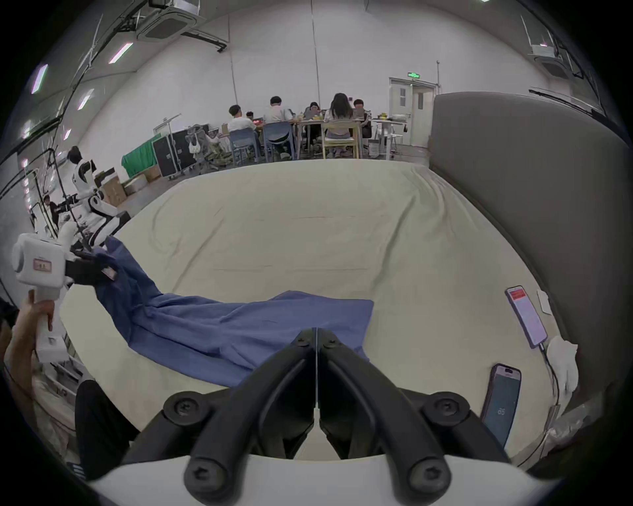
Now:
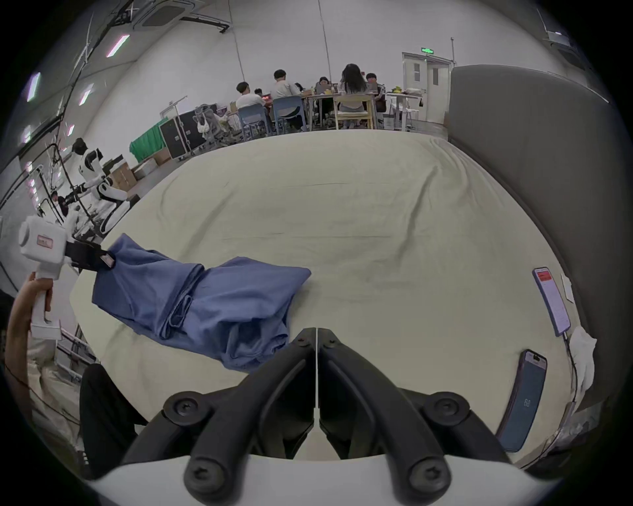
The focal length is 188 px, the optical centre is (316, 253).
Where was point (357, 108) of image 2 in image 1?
[344, 135]
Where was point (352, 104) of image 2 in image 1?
[339, 131]
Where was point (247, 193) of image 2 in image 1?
[235, 224]
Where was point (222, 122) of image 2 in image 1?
[213, 143]
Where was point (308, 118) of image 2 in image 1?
[296, 144]
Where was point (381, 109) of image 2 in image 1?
[366, 135]
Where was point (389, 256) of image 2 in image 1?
[365, 287]
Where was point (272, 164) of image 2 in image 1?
[260, 194]
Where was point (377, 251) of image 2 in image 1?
[355, 283]
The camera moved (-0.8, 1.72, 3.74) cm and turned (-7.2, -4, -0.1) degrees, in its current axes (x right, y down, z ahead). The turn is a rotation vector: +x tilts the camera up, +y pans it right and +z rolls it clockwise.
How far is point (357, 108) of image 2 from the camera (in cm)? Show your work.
Match in image 1: (344, 135)
Lens distortion: too large to triangulate
Estimated depth ≈ 219.9 cm
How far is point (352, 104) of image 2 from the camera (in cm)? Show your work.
Match in image 1: (339, 131)
Lens distortion: too large to triangulate
Estimated depth ≈ 214.5 cm
